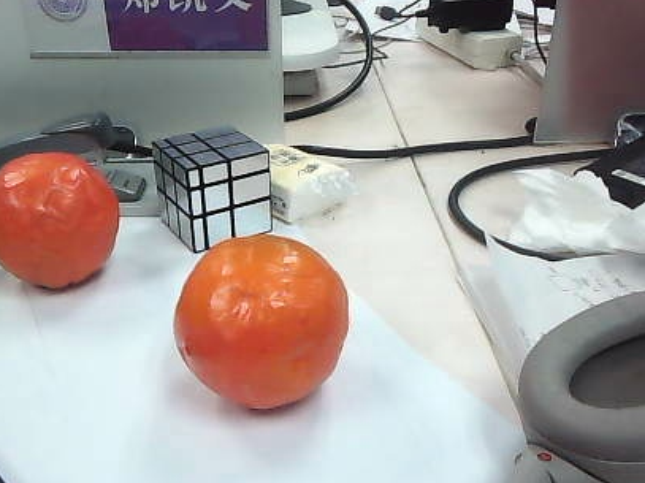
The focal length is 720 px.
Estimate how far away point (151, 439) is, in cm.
31.4
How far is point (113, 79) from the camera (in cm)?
56.2
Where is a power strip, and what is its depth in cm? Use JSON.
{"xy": [484, 49], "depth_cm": 78.4}
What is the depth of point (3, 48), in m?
0.551
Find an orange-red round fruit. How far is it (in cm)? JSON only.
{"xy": [262, 309], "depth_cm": 28.8}
